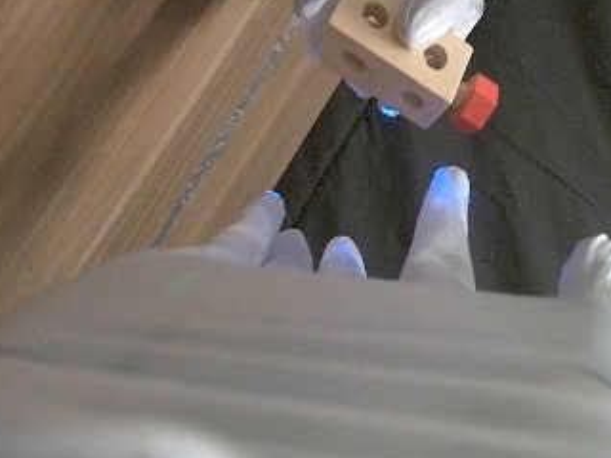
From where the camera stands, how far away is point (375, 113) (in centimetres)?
66.6

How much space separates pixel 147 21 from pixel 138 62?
2.3 cm

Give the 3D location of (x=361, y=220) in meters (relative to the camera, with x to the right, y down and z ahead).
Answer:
(0.091, -0.012, 0.660)

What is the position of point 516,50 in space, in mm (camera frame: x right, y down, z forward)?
(354, -278, 651)

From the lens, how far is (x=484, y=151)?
648 mm

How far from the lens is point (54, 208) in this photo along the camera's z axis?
0.277 metres

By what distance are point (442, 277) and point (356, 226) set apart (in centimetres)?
55.0

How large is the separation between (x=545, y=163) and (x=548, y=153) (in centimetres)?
1.7

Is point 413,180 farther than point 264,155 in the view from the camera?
Yes

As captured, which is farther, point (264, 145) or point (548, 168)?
point (548, 168)

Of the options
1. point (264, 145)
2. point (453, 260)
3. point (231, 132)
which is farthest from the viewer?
point (264, 145)

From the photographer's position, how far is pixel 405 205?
2.149ft

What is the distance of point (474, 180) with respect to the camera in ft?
2.125

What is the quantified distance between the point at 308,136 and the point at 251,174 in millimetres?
162

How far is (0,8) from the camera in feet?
0.611

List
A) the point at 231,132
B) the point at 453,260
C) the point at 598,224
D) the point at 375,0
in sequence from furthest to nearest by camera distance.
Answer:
the point at 598,224 > the point at 231,132 > the point at 375,0 > the point at 453,260

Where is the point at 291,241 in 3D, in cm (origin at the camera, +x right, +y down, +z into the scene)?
(-0.4, 0.4, 13.9)

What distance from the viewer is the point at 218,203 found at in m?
0.496

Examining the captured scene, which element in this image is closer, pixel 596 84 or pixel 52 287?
pixel 52 287

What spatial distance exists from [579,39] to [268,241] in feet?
2.491

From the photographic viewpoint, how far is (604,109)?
24.85 inches

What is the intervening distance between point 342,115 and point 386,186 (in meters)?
0.124

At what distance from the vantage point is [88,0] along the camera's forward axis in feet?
0.704
